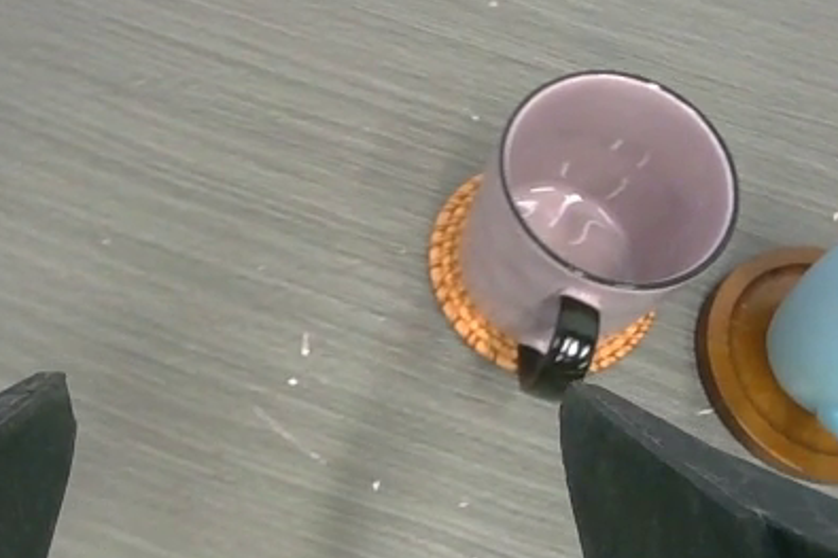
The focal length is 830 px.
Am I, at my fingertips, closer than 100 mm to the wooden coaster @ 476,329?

no

